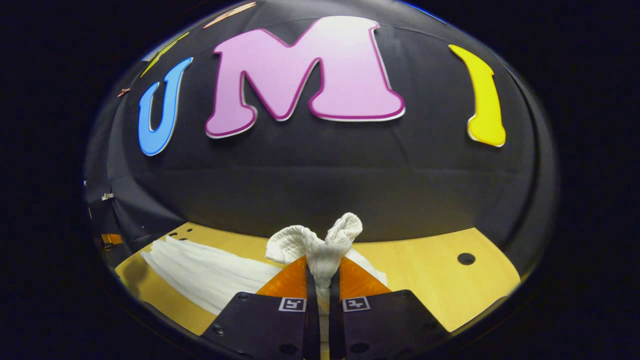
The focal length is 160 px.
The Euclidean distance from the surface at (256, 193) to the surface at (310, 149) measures 15.9 cm.
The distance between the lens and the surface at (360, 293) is 7.1 cm.
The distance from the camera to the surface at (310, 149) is 26.1 cm.
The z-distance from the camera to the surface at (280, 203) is 32.6 cm.
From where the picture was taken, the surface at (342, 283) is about 8.4 cm away.
